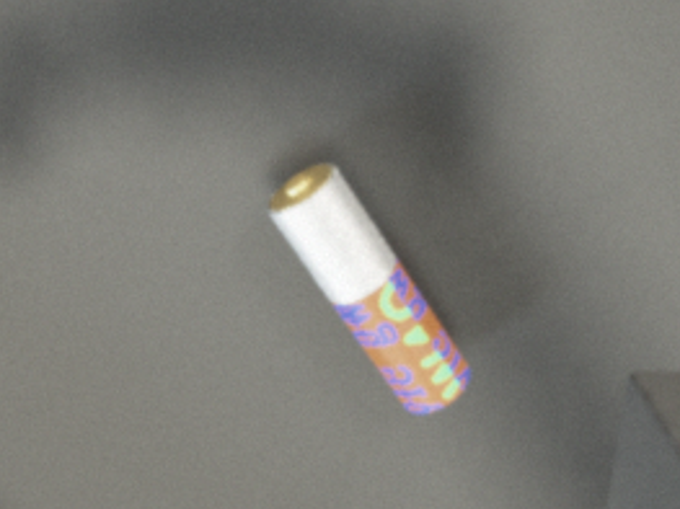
Query: What distance separates pixel (42, 109) from the camera?
Result: About 7.7 in from the camera.
Query: Under 3.2 in from the camera, the battery at (368, 288)?
Result: no
Query: Depth reading at the bin at (96, 138)?
Result: Somewhere near 7.8 in.
Query: Pixel (91, 445) is how far from the camera?
Result: About 9.0 in.
Query: What depth does the camera see pixel (156, 151) at?
Result: The depth is 7.9 in.
Query: Which is closer: pixel (404, 487), pixel (184, 6)?
Result: Pixel (184, 6) sits closer.
